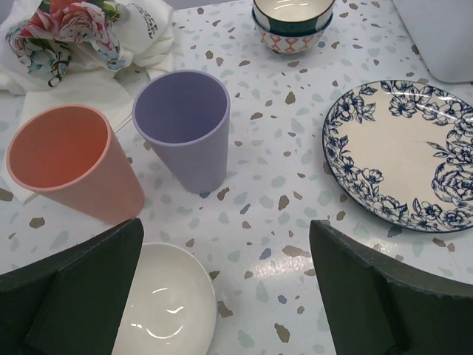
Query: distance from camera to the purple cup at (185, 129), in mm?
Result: Roughly 328 millimeters.
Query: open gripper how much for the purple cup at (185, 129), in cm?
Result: 8.2 centimeters wide.
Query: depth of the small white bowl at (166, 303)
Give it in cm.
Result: Somewhere near 29.6 centimeters.
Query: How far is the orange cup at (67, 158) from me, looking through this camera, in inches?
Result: The orange cup at (67, 158) sits about 11.6 inches away.
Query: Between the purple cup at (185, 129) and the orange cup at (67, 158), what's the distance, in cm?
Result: Approximately 12.5 centimeters.
